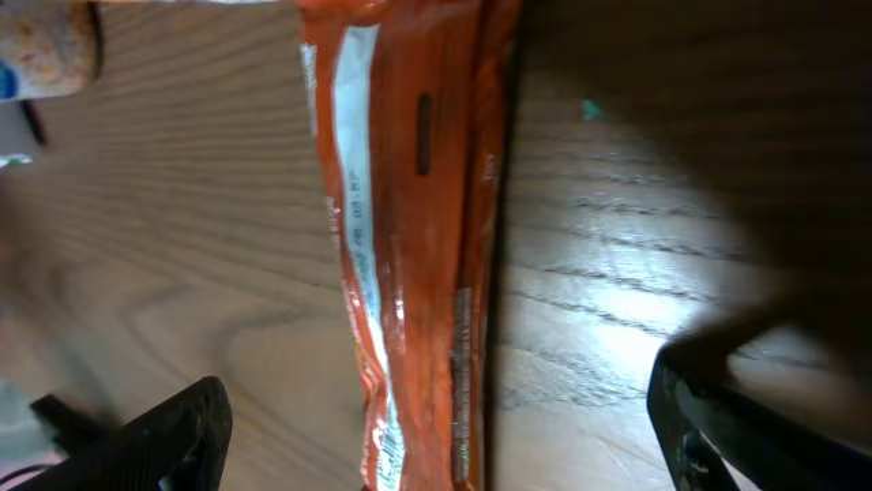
claw alignment to the red snack wrapper ... 5 mm left, 69 mm up
the red snack wrapper distance along gripper axis ... 13 mm
